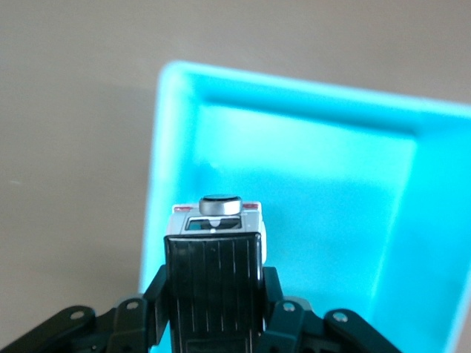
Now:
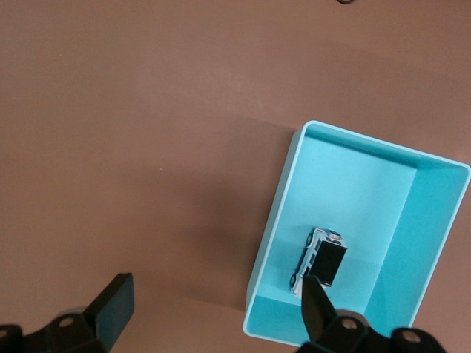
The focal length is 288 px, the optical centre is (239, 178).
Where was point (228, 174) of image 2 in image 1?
[107, 179]
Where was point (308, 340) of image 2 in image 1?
on the gripper
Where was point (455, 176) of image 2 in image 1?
out of view
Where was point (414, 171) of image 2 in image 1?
[413, 142]
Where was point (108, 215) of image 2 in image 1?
out of view
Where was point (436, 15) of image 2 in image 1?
out of view
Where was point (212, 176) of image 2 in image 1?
[85, 185]
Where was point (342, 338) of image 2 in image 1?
on the gripper
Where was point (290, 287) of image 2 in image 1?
hidden
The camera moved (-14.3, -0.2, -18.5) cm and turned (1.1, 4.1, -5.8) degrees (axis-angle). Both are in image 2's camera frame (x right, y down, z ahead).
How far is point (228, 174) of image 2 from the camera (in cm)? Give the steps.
Match in image 1: (107, 179)
Lens distortion: small
With the camera's turn undone = (107, 179) rotated by (-1.1, -4.1, 5.8) degrees = (82, 170)
Parallax in x = 82 − 228 = -146 px
Pixels from centre = 82 − 239 = -157 px
Depth = (focal length × move right − pixels from centre × move ahead) ÷ parallax = (288 × (-14.3) − (-157) × (-18.5)) ÷ (-146) = (-4118.4 − 2904.5) ÷ (-146) = -7022.9 ÷ (-146) = 48.1 cm
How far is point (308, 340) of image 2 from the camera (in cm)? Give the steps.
Match in image 1: it moves with the camera, so can't triangulate
Depth by eye ≈ 42.9 cm
